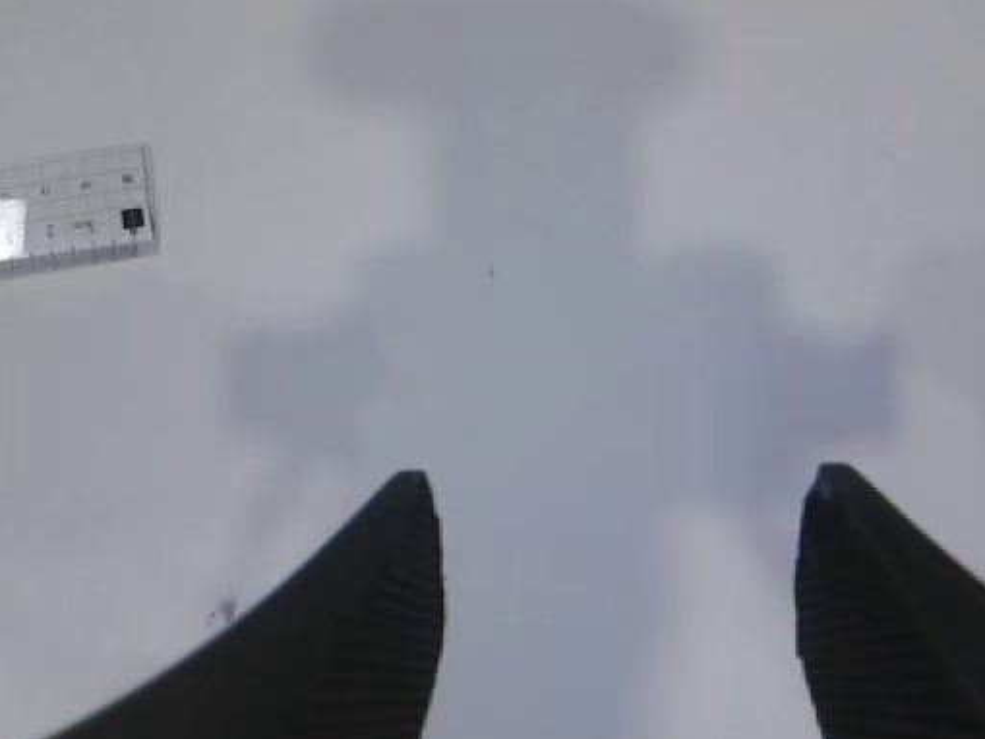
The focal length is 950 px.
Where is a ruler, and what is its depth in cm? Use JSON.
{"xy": [78, 207], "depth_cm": 24.5}
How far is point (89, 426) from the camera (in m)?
0.24
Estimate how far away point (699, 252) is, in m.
0.24
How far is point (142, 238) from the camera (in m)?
0.24
